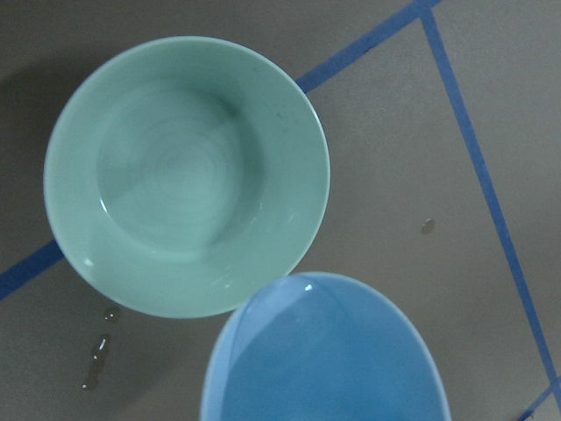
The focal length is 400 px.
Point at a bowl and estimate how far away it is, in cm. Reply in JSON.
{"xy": [188, 160], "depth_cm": 20.8}
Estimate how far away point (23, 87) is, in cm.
17.8
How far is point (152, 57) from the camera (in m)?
0.159
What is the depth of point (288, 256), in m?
0.202
